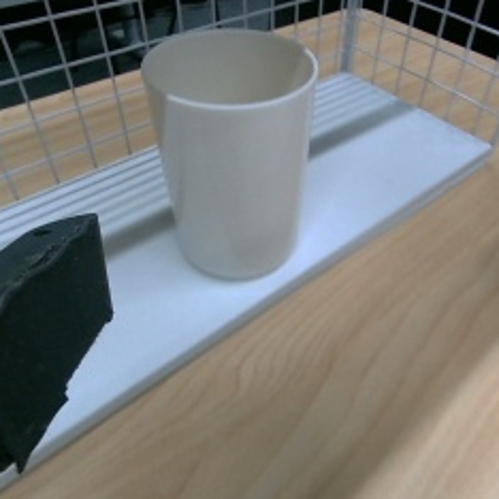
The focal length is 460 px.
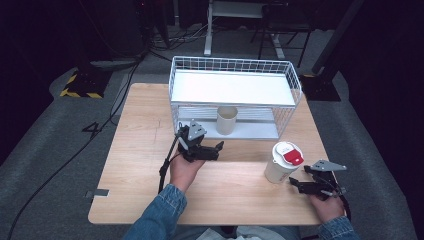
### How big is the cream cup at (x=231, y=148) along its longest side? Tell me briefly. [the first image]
12.5 cm, roughly.

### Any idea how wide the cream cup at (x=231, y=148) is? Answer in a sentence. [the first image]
I'd say 6.6 cm.

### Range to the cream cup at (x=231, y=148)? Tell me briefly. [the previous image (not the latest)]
Maybe 18.8 cm.

